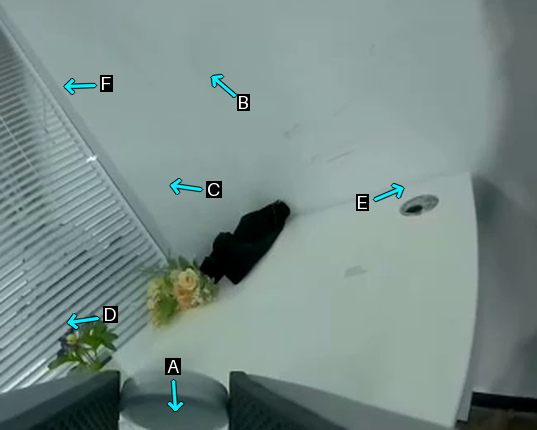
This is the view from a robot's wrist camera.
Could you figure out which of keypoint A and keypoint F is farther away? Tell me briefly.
Keypoint F sits farther back.

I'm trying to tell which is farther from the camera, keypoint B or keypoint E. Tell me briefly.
That would be keypoint B.

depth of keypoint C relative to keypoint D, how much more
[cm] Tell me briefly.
Roughly 25.0 centimeters.

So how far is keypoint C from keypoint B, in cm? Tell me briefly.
Roughly 31.3 centimeters in a straight line.

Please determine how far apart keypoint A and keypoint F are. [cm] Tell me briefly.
82.0 centimeters

